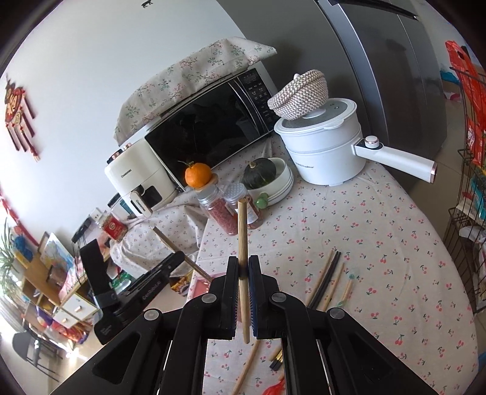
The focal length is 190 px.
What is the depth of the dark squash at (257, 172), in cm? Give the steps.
Physical size ~ 7.9 cm
Opposite edges: (252, 161), (264, 186)
Size in the image = sqrt((264 - 252)**2 + (186 - 161)**2) = 28 px
Depth = focal length * physical size / size in the image = 190 * 7.9 / 28 = 53.6 cm
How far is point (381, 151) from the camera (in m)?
0.303
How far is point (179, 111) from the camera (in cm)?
51.3
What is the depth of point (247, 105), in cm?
55.7
